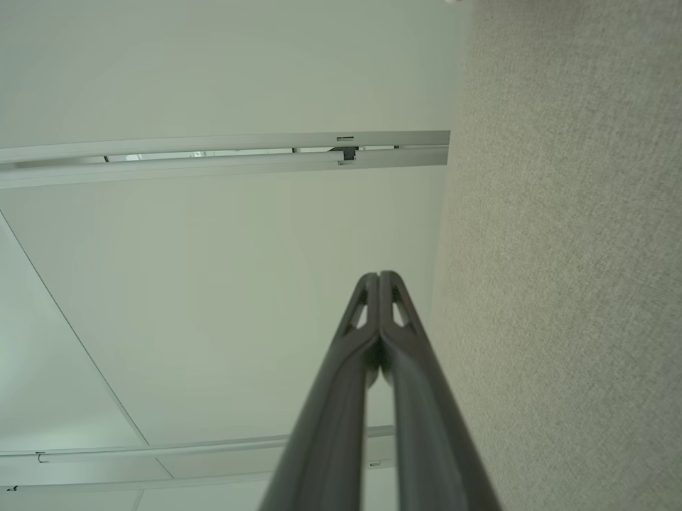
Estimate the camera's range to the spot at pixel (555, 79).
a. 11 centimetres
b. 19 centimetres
b
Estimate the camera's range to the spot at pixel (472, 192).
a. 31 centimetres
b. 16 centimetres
a
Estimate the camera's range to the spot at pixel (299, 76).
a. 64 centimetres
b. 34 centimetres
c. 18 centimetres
a
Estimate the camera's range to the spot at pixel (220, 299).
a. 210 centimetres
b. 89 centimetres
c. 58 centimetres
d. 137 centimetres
b
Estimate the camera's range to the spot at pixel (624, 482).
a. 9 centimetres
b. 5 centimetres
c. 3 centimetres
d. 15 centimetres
d
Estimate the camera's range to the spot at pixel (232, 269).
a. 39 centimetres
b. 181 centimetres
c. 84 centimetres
c
